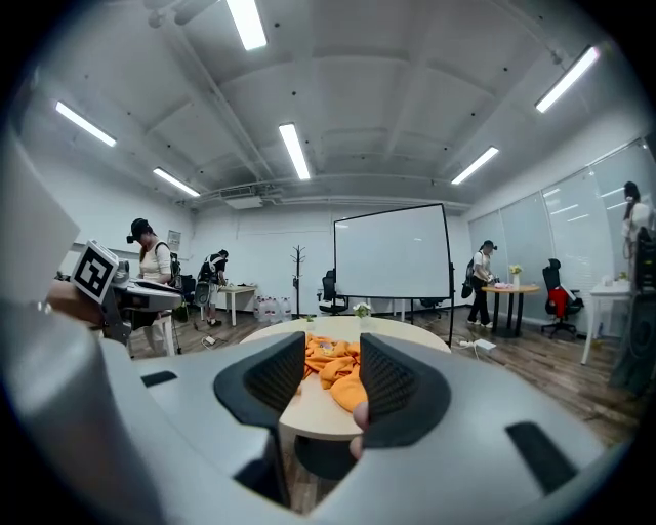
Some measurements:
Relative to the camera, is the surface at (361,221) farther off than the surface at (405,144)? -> nope
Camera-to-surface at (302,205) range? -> 3.96 m
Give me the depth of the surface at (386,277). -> 1.50 m
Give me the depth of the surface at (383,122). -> 2.22 m
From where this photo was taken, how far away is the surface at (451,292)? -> 1.19 m
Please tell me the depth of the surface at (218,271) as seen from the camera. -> 2.69 m
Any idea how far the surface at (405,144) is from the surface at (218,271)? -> 4.71 m
